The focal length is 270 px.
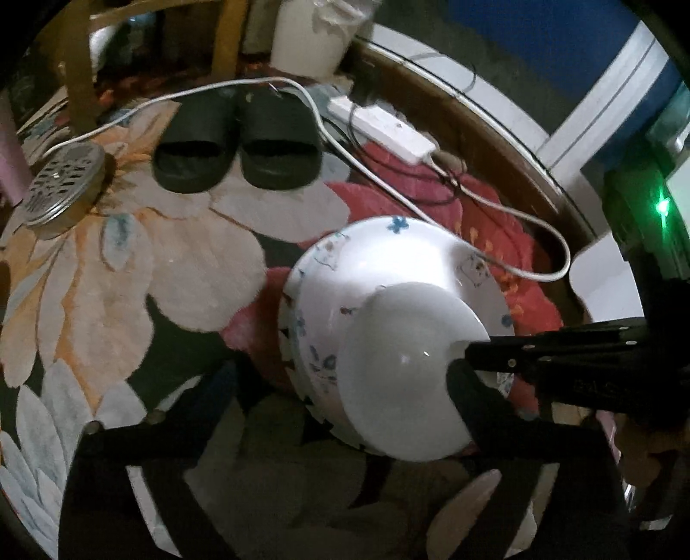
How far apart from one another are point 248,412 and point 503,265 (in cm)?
29.7

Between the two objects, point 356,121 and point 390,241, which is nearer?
point 390,241

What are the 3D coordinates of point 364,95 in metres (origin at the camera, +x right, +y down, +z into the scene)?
(0.033, -0.320, 0.357)

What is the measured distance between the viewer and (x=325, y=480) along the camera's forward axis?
0.536 ft

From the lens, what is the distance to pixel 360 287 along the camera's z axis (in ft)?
0.697

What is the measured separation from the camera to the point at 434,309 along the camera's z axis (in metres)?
0.156

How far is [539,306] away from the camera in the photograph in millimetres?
332

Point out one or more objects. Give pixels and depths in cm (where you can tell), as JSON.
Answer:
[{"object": "bowl", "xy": [400, 366]}, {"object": "plate", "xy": [380, 258], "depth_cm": 22.2}, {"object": "perforated metal lid", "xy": [64, 181]}, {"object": "white power strip", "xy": [380, 125], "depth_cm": 36.4}]

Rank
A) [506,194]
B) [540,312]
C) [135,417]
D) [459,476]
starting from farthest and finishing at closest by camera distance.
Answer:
1. [506,194]
2. [540,312]
3. [459,476]
4. [135,417]

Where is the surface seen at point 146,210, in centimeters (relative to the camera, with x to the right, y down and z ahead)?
(-20.5, -8.1, 21.1)

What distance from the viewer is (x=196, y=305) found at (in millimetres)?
193

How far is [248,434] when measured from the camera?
0.164 m

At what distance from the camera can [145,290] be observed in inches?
7.14

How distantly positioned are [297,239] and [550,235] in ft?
1.653

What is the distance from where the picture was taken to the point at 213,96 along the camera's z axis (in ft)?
0.759

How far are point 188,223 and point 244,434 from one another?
0.640 feet

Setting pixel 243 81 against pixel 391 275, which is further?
pixel 243 81

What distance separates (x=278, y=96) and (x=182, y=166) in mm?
216
